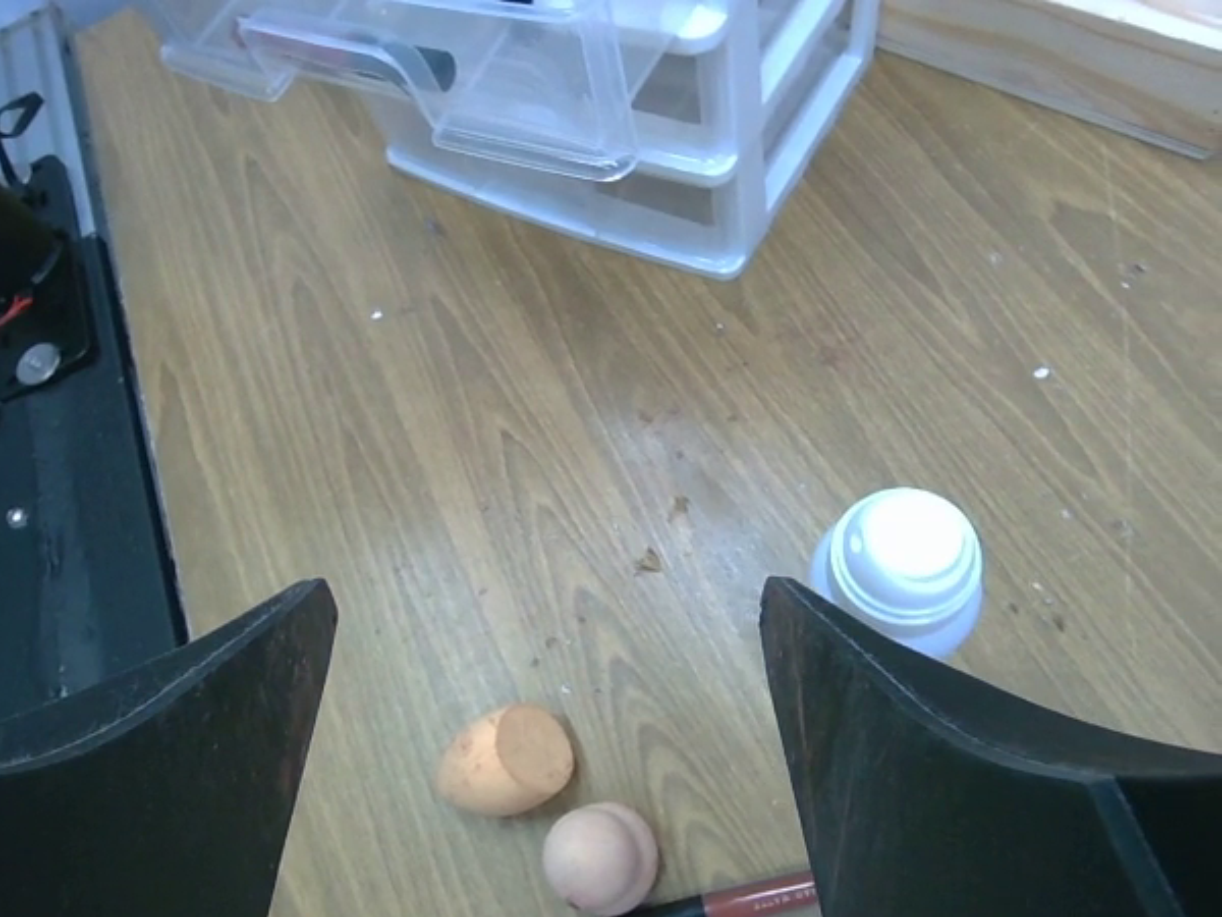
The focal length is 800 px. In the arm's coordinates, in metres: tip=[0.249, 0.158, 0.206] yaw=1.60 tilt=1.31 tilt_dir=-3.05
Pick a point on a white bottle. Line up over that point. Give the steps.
White bottle: pixel (899, 561)
Going straight down, the gripper lands at: (664, 737)
Error right in the image ≈ 0.070 m
Error up in the image ≈ 0.015 m
Image right, in the arm's axes = (cos(yaw), sin(yaw)) = (cos(1.60), sin(1.60)) = (-0.029, 1.000)
Image up, in the arm's axes = (-sin(yaw), cos(yaw)) = (-1.000, -0.029)
Move = error right × image right + error up × image up = 0.070 × (-0.029, 1.000) + 0.015 × (-1.000, -0.029) = (-0.017, 0.070) m
Target = tip + move = (0.249, 0.158) + (-0.017, 0.070) = (0.232, 0.228) m
Length of the move = √((-0.017)² + 0.070²) = 0.072 m
Already lined up (within 0.02 m)? 0.072 ≥ 0.02, so no
